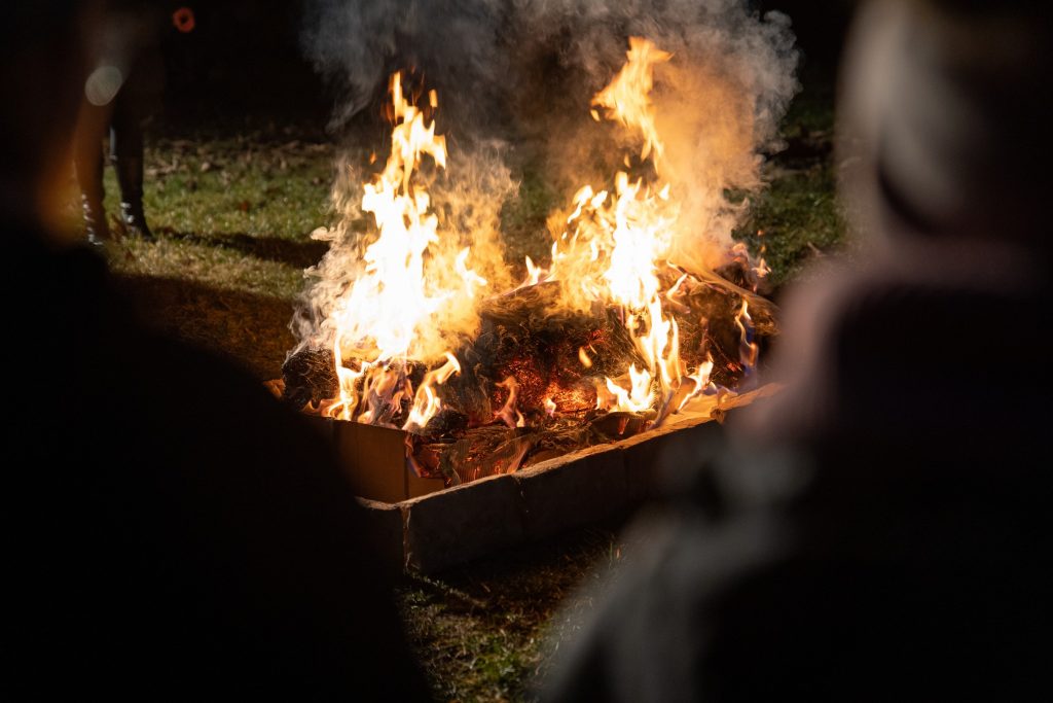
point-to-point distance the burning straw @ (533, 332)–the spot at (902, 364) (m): 2.23
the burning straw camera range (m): 4.81
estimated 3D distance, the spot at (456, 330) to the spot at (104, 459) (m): 2.11
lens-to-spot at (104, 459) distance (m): 2.77
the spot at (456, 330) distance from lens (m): 4.79
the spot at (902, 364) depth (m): 2.67
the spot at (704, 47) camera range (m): 5.84
